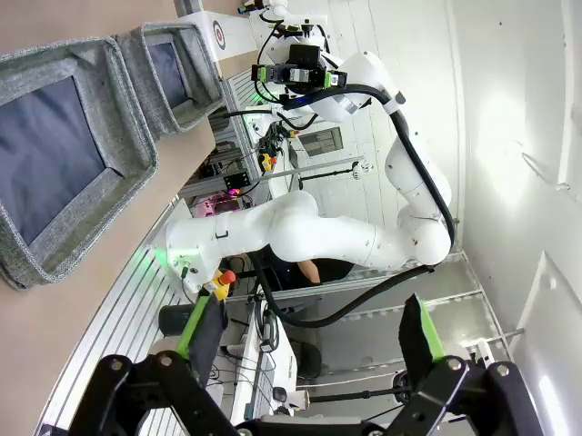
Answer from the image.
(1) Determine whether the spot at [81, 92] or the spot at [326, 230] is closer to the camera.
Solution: the spot at [81, 92]
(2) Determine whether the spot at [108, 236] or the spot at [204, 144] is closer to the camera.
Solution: the spot at [108, 236]
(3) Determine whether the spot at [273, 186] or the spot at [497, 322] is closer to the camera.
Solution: the spot at [273, 186]
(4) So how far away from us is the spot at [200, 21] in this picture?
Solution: around 1.375 m
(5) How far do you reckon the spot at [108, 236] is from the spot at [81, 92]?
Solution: around 0.220 m
